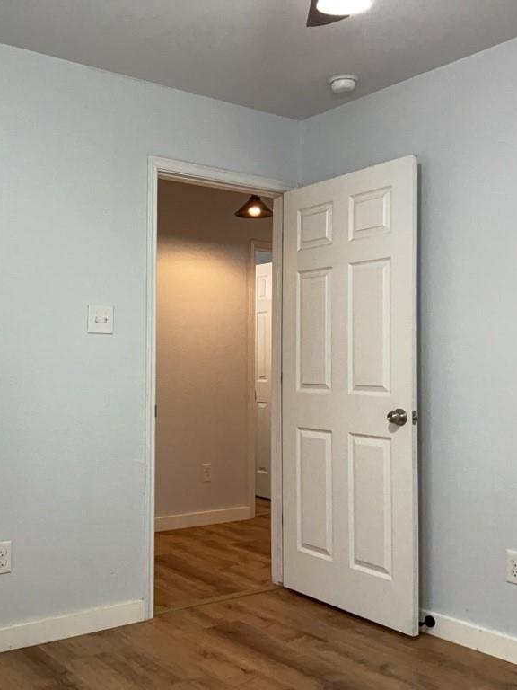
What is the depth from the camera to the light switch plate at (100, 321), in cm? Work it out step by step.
Edges: (100, 305), (100, 334)
True size parallel to the image plane: about 13.0 cm
Size in the image = 334 - 305 = 29 px
Focal length: about 720 px
Depth = focal length * true size / size in the image = 720 * 13.0 / 29 = 322.8 cm
